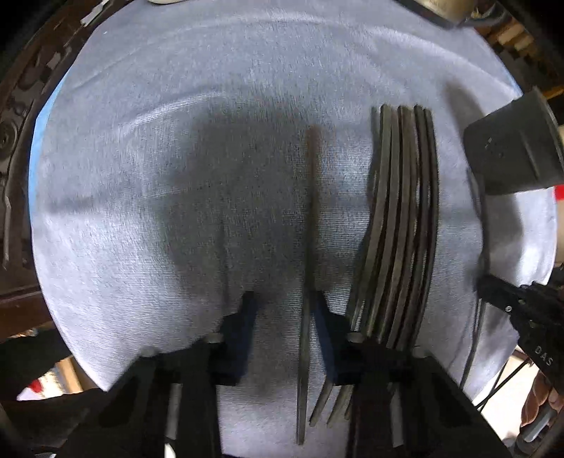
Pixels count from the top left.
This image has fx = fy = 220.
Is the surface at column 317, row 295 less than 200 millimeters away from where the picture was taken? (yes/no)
yes
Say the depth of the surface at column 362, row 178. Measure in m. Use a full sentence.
Relative to the camera, the surface at column 362, row 178 sits at a depth of 0.129 meters.
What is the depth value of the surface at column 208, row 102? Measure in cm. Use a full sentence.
The surface at column 208, row 102 appears at a camera distance of 12.6 centimeters.
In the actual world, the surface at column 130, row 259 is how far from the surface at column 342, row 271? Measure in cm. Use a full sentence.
A string stretched from the surface at column 130, row 259 to the surface at column 342, row 271 would measure 14.5 centimeters.
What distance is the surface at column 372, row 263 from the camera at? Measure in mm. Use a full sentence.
Looking through the camera, the surface at column 372, row 263 is about 125 millimeters away.
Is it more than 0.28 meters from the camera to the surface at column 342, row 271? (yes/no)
no
